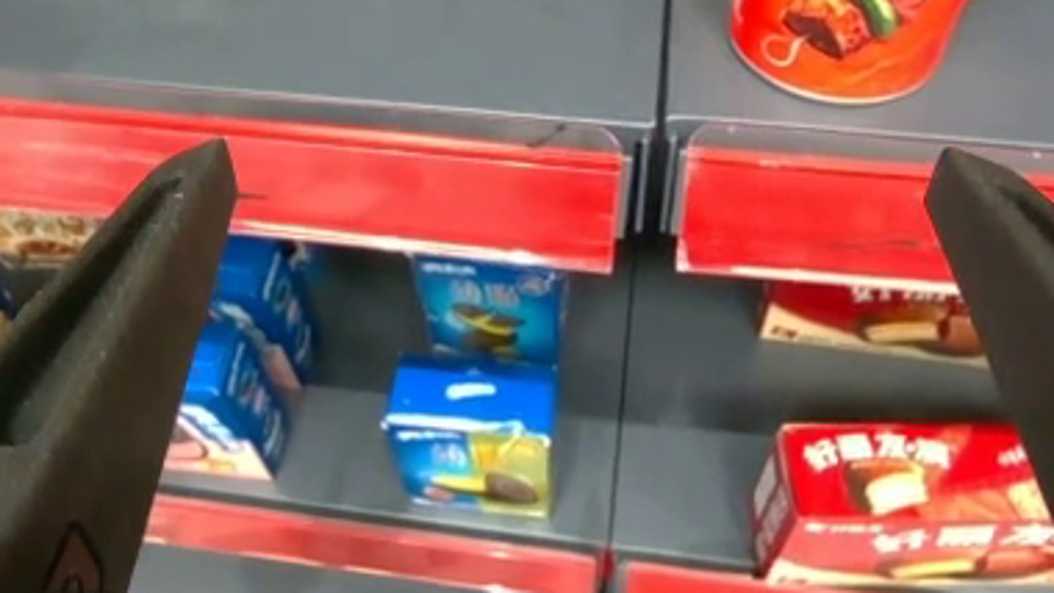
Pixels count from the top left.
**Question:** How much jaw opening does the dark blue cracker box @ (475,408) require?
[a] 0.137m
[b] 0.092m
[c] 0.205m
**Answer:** b

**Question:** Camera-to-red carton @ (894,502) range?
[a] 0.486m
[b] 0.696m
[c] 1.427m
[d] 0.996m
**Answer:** a

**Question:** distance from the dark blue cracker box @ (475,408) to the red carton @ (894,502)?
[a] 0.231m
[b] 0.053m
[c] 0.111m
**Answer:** a

